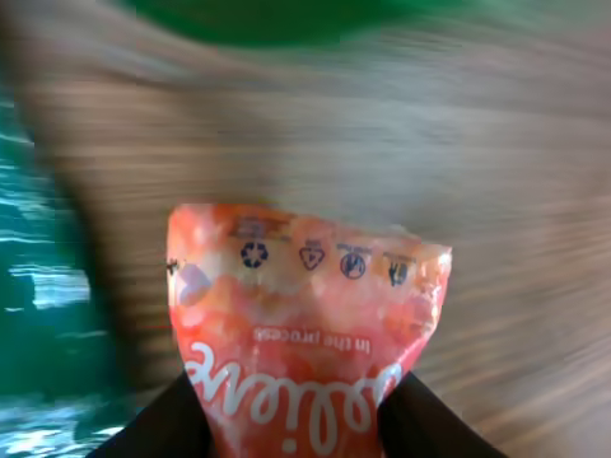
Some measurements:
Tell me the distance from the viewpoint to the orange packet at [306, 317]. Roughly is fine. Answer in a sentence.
Seen from the camera, the orange packet at [306, 317] lies at a depth of 0.07 m.
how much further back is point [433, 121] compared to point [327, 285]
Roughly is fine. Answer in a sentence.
From the viewpoint, point [433, 121] is farther than point [327, 285] by approximately 0.06 m.
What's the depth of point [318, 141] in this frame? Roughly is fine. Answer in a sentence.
The picture puts point [318, 141] at a depth of 0.12 m.
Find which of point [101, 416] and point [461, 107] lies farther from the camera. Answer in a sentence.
Between point [101, 416] and point [461, 107], the object deeper in the scene is point [461, 107].
